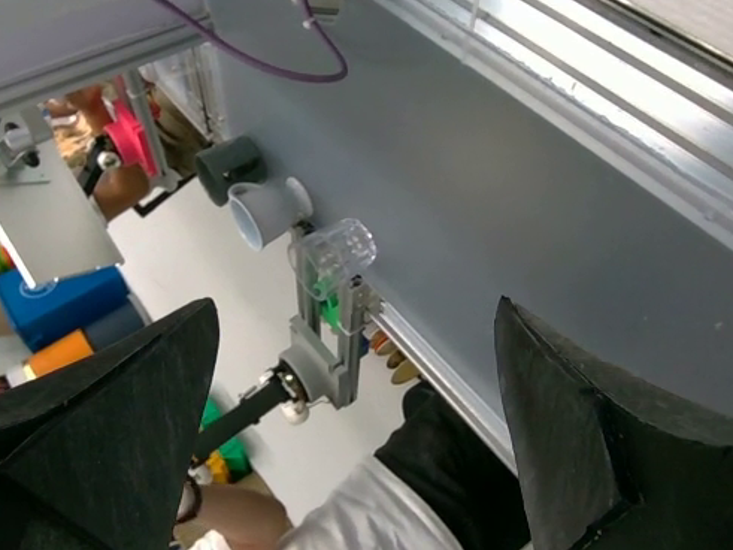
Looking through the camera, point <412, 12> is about 48.2 centimetres away.
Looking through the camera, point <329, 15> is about 58.2 centimetres away.
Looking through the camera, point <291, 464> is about 212.5 centimetres away.
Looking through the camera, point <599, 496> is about 7.8 centimetres away.
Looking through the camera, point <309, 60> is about 65.8 centimetres away.
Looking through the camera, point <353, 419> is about 220.7 centimetres away.
